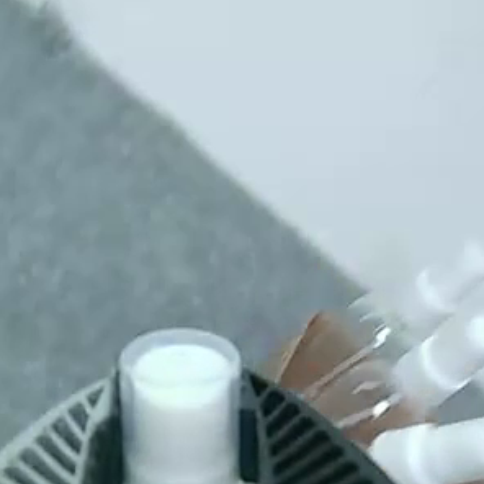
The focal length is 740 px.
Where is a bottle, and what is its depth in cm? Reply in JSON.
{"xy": [376, 398], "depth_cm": 29.7}
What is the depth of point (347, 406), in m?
0.314
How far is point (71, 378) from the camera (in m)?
0.323
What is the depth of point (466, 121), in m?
0.421
